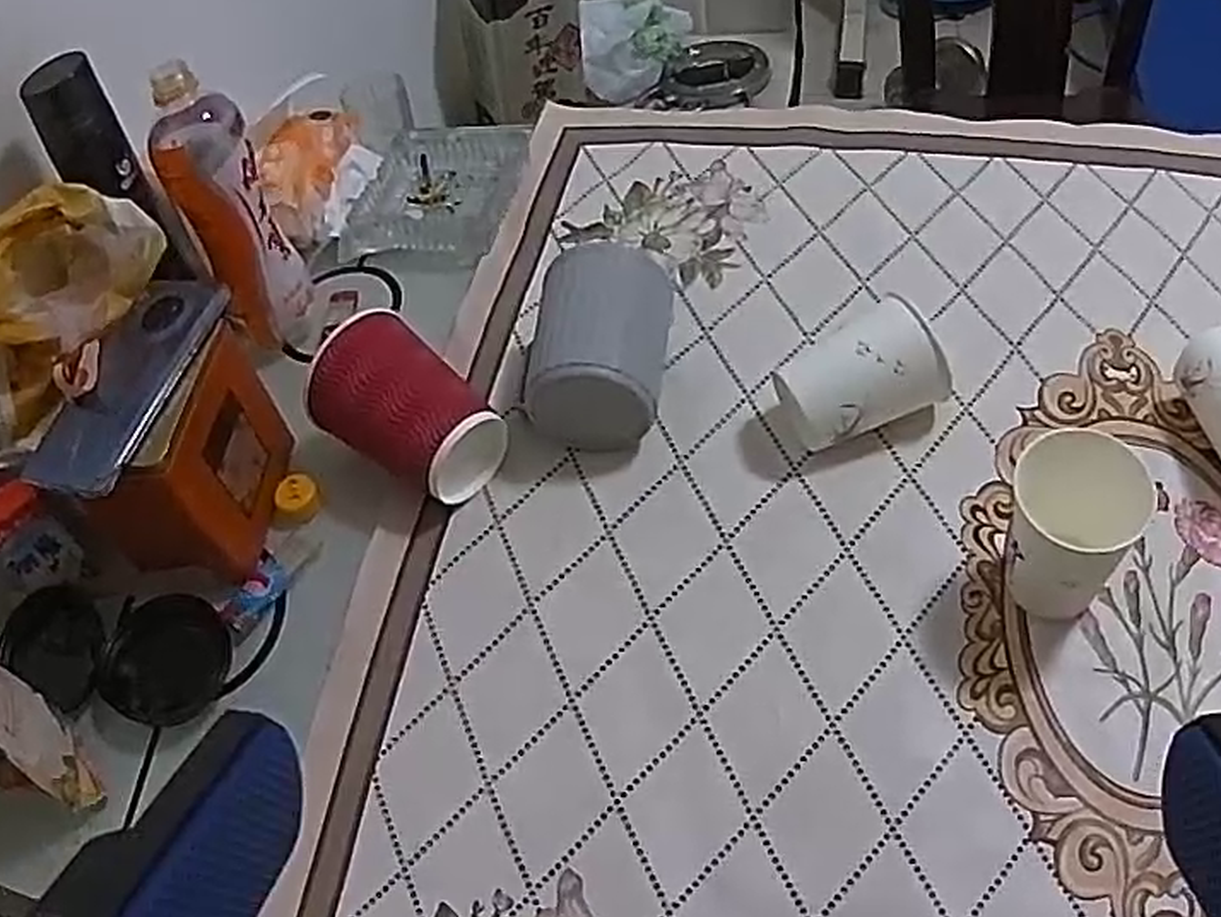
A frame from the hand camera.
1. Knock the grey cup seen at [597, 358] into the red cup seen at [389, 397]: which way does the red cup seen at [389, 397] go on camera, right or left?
Left.
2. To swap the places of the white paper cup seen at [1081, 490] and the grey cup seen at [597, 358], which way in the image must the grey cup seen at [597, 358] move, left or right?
Right.
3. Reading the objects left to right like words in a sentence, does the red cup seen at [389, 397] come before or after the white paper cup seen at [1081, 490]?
Before.
